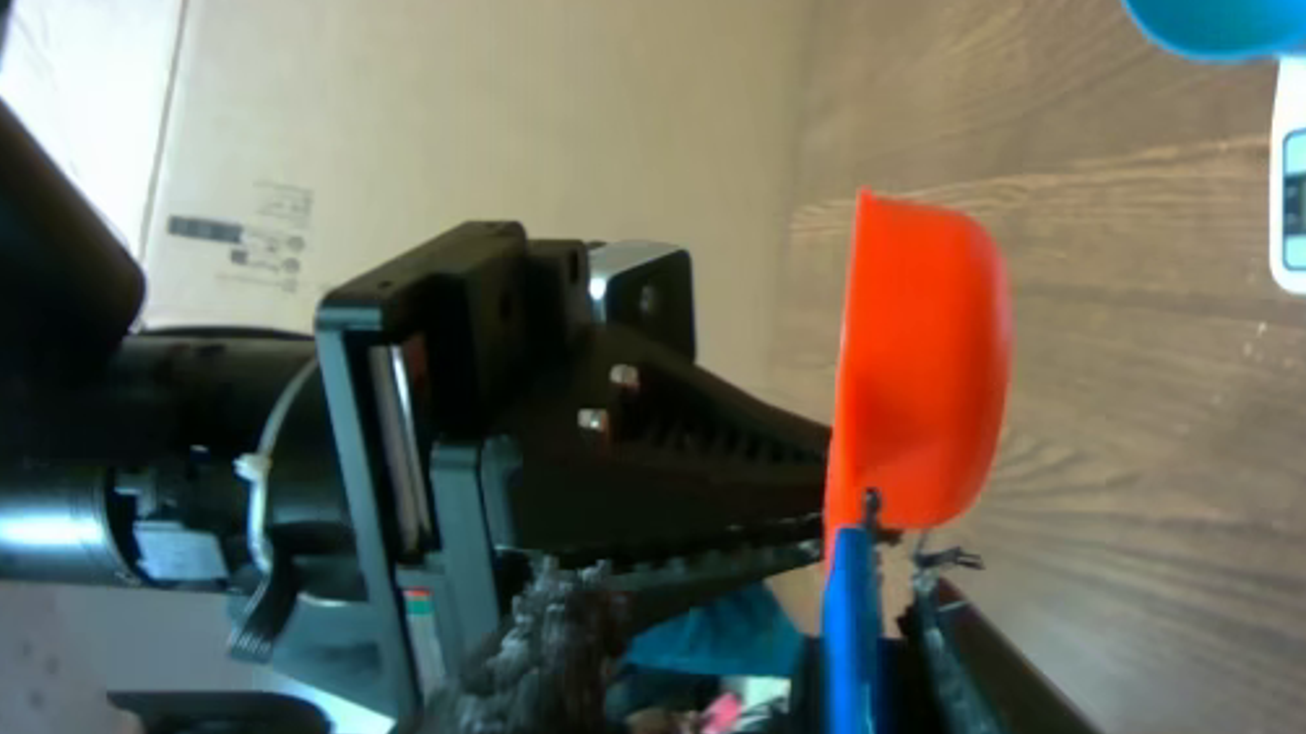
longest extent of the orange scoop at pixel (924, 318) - 5 cm.
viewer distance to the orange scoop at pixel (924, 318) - 13 cm.
